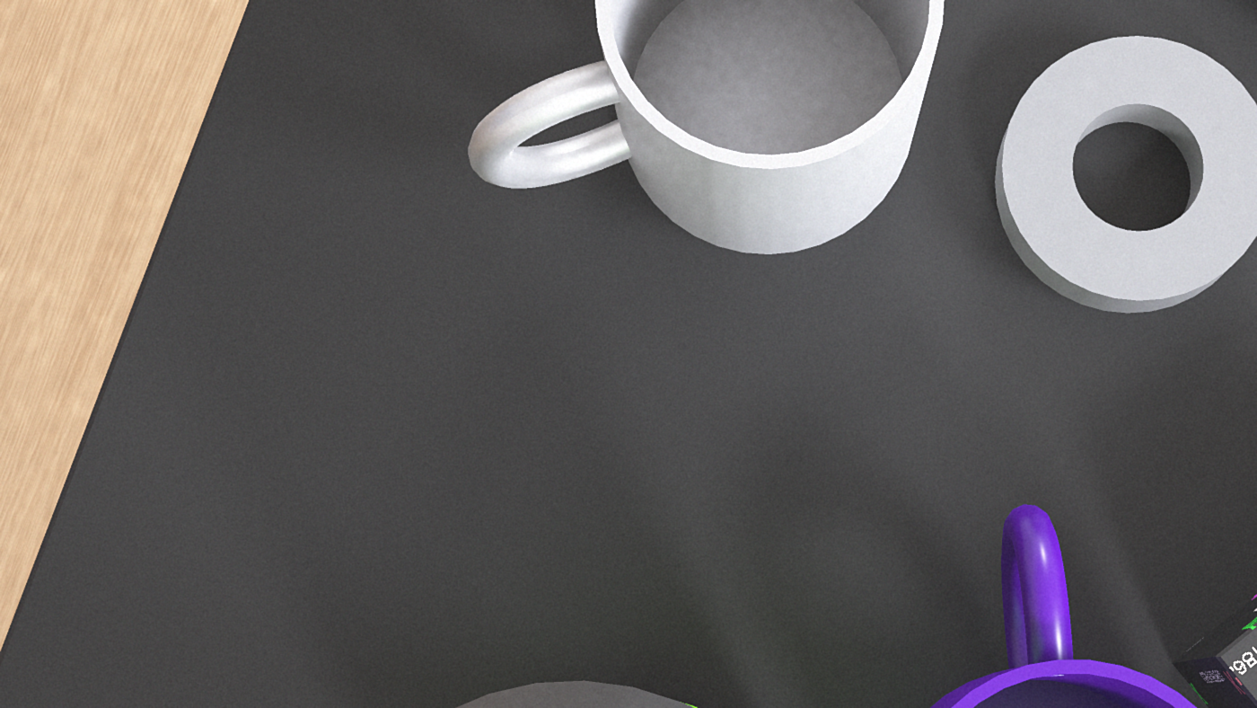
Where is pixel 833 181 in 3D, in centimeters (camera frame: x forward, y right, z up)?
(57.7, 4.6, 3.9)

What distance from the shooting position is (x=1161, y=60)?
2.078 ft

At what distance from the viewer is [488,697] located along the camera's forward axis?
0.405 m

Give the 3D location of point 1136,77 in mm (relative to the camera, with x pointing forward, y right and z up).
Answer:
(633, 125, 68)

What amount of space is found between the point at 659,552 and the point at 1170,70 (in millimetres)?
174

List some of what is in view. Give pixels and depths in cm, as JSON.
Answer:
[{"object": "mug", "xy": [737, 104], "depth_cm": 65.2}]

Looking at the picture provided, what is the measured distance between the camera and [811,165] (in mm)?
553

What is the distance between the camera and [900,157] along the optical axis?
62.3 centimetres

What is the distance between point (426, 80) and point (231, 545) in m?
0.129

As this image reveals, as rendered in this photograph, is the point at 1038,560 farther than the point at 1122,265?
No

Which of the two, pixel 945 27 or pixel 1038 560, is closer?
pixel 1038 560

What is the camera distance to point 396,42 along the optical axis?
66.3 cm

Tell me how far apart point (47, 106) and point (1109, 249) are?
0.945 m

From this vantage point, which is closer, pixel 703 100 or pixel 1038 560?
pixel 1038 560

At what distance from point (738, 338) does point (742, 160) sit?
0.103 meters

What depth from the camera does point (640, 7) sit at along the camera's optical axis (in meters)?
0.622

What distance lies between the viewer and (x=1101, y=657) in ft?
2.073

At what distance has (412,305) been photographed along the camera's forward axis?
0.653 m
